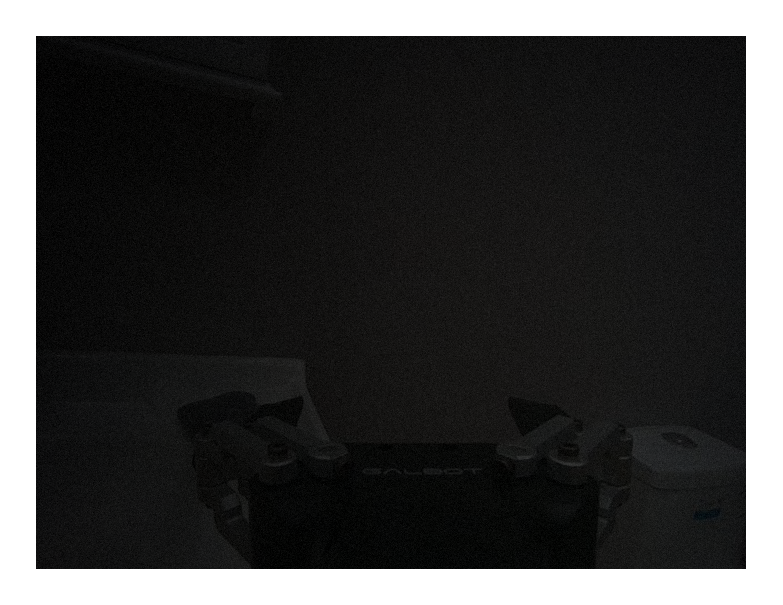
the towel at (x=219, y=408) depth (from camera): 566 mm
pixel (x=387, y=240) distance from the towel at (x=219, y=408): 375 mm
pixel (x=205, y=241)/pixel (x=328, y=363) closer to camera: Pixel (x=205, y=241)
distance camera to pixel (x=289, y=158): 664 mm
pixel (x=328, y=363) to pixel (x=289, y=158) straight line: 340 mm
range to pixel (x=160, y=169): 608 mm
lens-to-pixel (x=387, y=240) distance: 743 mm
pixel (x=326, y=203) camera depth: 696 mm
